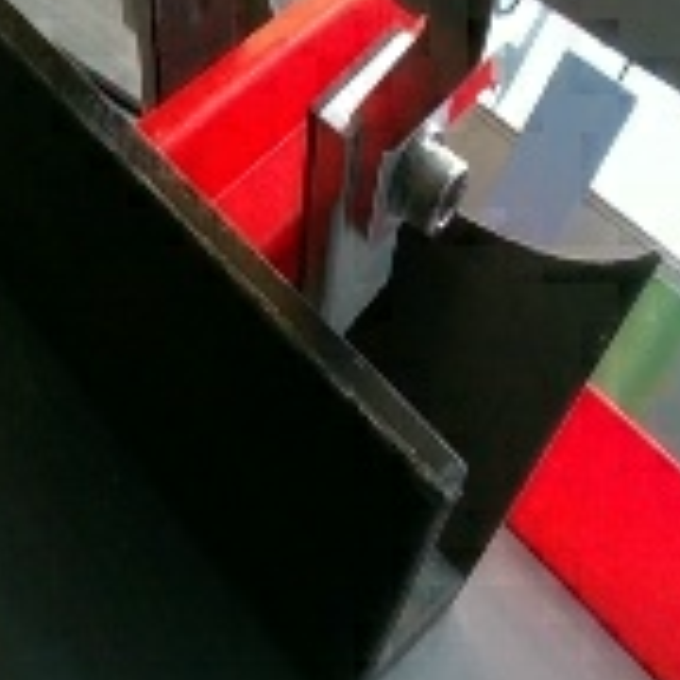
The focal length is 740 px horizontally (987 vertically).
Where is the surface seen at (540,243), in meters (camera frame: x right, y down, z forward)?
(0.101, -0.037, 0.399)

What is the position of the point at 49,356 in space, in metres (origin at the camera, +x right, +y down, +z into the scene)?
(-0.053, 0.002, 0.129)

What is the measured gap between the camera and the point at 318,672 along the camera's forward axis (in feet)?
0.355

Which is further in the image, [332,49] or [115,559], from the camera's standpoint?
[332,49]

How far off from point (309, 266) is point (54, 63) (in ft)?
0.156

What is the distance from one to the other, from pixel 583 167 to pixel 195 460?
1.071ft

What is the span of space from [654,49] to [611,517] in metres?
0.240

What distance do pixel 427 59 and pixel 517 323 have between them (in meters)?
0.076

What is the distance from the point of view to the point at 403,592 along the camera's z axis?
92 millimetres

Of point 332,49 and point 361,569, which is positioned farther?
point 332,49

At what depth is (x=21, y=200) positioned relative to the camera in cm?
11.9

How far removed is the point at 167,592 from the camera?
0.102 meters

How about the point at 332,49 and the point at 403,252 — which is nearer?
the point at 332,49

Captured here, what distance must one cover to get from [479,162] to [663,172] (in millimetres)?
1938

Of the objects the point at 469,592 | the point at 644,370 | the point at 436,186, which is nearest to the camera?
the point at 436,186

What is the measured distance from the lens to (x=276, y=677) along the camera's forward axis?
0.347 feet

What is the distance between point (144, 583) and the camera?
0.100 metres

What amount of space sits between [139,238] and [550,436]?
109 millimetres

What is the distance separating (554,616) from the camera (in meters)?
0.244

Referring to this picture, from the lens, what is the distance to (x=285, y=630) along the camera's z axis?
11.0 centimetres

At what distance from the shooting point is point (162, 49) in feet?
0.422

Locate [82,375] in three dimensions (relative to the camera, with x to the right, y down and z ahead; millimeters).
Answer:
(-46, 5, 126)

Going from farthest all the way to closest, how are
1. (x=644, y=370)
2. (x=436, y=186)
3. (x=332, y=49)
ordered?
(x=644, y=370), (x=332, y=49), (x=436, y=186)
